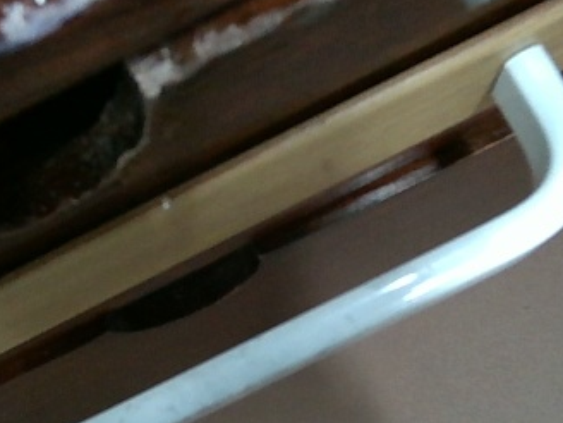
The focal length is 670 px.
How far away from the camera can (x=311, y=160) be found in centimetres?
11.9

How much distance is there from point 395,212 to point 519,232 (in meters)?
0.068

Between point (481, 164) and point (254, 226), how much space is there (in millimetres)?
66

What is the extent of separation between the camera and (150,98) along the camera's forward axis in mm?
86

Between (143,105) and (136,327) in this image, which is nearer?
(143,105)

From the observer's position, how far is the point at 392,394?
249mm

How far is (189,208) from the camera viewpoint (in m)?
0.115

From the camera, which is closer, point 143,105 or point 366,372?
point 143,105

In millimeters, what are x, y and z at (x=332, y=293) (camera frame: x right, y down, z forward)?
(17, 27, 218)

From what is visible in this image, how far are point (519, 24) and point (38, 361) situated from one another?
5.03 inches

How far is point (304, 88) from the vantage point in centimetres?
10.1

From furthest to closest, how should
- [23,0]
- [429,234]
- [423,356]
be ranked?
1. [423,356]
2. [429,234]
3. [23,0]

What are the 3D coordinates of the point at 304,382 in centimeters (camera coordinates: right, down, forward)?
(0.9, 6.7, 25.5)

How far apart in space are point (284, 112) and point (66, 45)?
4.0 cm

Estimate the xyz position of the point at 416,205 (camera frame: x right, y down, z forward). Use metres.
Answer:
(0.036, -0.001, 0.177)

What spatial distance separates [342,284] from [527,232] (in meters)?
0.112

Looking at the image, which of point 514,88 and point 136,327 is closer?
point 514,88

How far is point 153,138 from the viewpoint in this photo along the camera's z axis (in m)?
0.095

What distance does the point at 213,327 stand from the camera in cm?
19.9

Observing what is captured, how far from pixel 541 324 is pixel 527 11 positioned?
0.550ft

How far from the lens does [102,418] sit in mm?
108

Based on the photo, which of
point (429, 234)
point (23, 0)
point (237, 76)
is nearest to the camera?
point (23, 0)

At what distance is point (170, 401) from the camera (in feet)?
0.352
